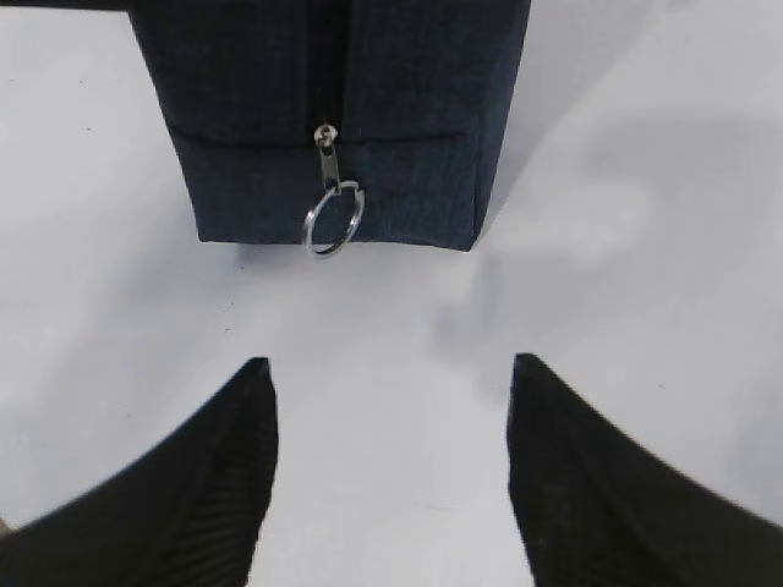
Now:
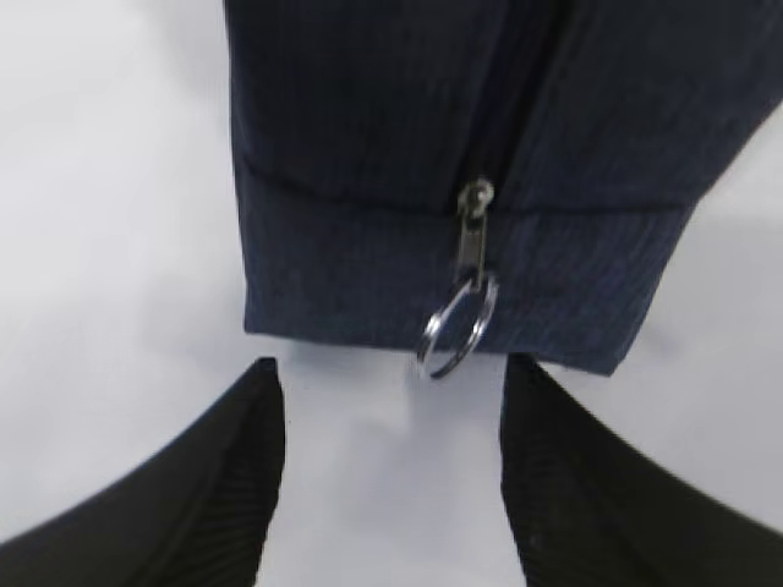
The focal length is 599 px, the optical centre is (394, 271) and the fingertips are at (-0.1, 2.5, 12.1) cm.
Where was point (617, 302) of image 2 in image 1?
[448, 198]
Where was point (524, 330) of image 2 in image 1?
[394, 222]
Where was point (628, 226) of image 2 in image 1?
[430, 148]
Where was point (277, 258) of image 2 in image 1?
[209, 188]
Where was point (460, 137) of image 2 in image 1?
[305, 100]
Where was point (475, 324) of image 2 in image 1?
[351, 219]
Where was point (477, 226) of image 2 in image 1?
[329, 152]
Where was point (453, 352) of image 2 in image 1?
[333, 237]
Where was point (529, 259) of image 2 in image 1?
[375, 173]
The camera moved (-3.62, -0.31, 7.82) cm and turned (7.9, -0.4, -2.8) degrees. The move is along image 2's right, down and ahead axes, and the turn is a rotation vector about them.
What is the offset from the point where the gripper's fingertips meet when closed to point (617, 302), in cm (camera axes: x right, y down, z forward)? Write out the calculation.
In image 1: (448, 198)
Lens distortion: small
With the camera's turn undone = (448, 198) rotated by (-7.9, 0.4, 2.8) degrees = (453, 284)
Disparity in x = 453 - 617 = -164 px
Pixels from centre = 453 - 394 = 59 px
Depth = (focal length × move right - pixels from centre × move ahead) / disparity = (599 × (-3.62) - 59 × 7.82) / (-164) = (-2168.38 - 461.38) / (-164) = -2629.76 / (-164) = 16.0 cm
Right of the camera = (x - centre x) × depth / focal length = (617 - 394) × 16.0 / 599 = 6.0 cm
Down from the camera = (y - centre y) × depth / focal length = (302 - 271) × 16.0 / 599 = 0.8 cm
Offset = (right, down, depth) - fingertips = (6.0, 0.8, 16.0) - (-0.1, 2.5, 12.1) = (6.1, -1.7, 3.9) cm
Between the fingers? no
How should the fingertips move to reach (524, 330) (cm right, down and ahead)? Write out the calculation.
In image 1: (394, 222)
Lens distortion: small
With the camera's turn undone = (394, 222) rotated by (-7.9, 0.4, 2.8) degrees = (399, 305)
Disparity in x = 399 - 524 = -125 px
Pixels from centre = 399 - 394 = 5 px
Depth = (focal length × move right - pixels from centre × move ahead) / disparity = (599 × (-3.62) - 5 × 7.82) / (-125) = (-2168.38 - 39.1) / (-125) = -2207.48 / (-125) = 17.7 cm
Right of the camera = (x - centre x) × depth / focal length = (524 - 394) × 17.7 / 599 = 3.8 cm
Down from the camera = (y - centre y) × depth / focal length = (330 - 271) × 17.7 / 599 = 1.7 cm
Offset = (right, down, depth) - fingertips = (3.8, 1.7, 17.7) - (-0.1, 2.5, 12.1) = (3.9, -0.8, 5.6) cm
Between the fingers? no
